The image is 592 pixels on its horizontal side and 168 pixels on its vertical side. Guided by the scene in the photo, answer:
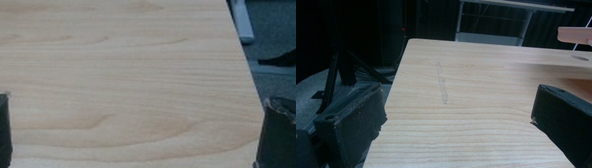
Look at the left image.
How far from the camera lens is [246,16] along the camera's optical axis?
1.590m

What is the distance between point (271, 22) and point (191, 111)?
5.179 feet

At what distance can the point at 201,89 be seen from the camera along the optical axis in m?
0.213

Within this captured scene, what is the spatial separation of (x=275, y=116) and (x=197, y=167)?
0.079 meters

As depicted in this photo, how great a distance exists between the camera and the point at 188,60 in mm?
241

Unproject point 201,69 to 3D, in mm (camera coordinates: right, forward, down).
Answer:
(37, 232, -10)

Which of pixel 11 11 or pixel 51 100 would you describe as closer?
pixel 51 100

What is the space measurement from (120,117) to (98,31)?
0.375 feet

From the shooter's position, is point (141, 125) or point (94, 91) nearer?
point (141, 125)

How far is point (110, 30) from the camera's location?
279mm

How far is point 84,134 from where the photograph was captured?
17.5 centimetres

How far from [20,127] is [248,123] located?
0.134 m

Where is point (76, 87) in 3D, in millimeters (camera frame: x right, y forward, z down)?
(-50, 210, 2)

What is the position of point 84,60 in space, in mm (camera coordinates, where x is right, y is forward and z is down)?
(-50, 238, -18)

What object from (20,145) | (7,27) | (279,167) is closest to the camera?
(279,167)

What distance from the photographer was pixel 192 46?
25.8 cm

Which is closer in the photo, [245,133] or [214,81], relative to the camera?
[245,133]

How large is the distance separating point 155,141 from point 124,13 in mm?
170

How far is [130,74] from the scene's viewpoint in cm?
22.4

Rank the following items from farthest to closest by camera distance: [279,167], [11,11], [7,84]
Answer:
1. [11,11]
2. [7,84]
3. [279,167]

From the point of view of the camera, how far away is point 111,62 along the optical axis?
0.780ft

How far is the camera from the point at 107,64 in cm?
23.4

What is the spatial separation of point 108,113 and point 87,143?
27 mm
